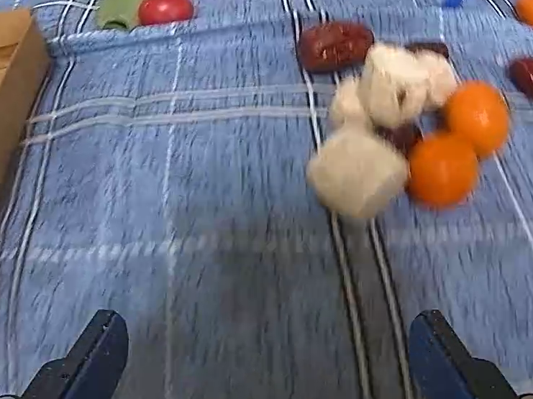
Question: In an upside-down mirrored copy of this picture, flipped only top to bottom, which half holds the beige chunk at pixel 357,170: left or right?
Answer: right

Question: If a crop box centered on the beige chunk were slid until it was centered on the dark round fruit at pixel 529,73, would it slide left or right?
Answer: right

